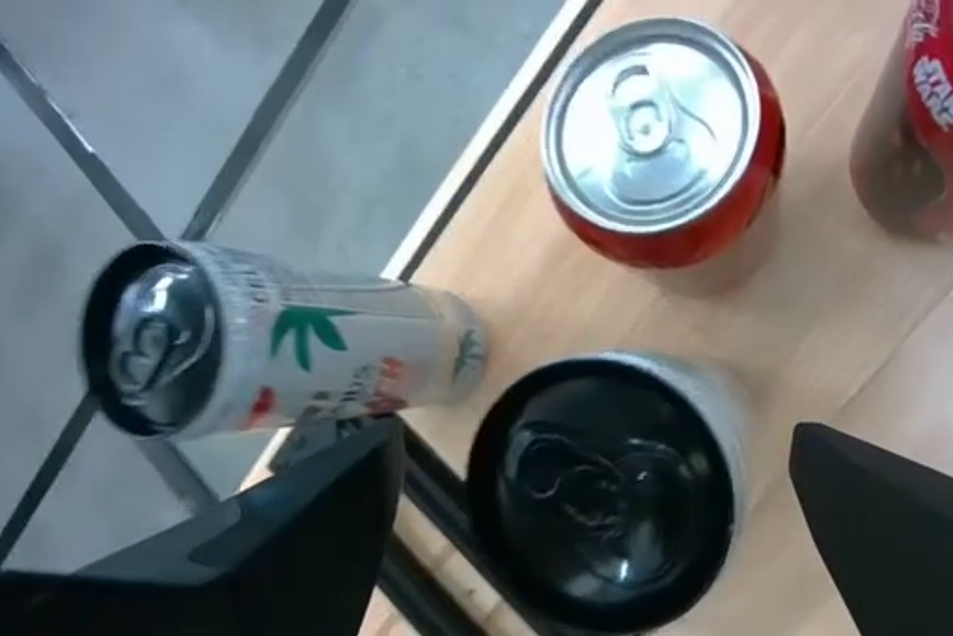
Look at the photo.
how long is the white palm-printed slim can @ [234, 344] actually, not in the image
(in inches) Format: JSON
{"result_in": 6.0}
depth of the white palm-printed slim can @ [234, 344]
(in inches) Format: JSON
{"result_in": 6.1}
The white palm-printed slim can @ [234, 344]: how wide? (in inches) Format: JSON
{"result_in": 1.9}
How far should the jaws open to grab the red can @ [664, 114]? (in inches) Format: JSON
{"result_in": 2.3}
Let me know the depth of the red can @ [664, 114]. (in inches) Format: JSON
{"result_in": 5.7}
